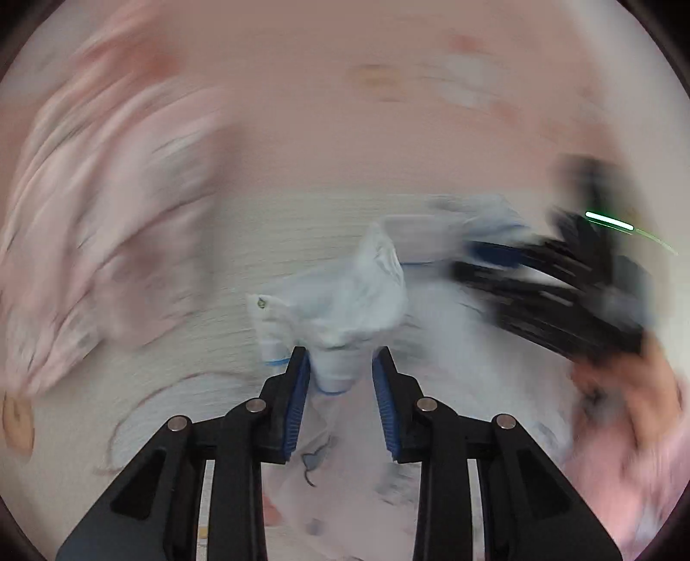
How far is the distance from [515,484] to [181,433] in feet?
0.298

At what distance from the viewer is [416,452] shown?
0.204 feet

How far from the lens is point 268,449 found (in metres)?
0.061

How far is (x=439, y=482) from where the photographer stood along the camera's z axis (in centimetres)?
4.5

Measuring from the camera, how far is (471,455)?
6.2 cm

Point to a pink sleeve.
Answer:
(600, 478)

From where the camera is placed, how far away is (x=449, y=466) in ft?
0.163

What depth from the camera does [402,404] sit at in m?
0.078

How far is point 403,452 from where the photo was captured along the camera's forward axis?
63 millimetres

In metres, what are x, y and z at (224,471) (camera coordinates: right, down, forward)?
(-0.029, 0.044, 0.048)

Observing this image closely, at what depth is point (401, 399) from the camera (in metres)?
0.080

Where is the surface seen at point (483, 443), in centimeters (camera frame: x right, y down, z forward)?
(4.1, 4.5, 6.0)
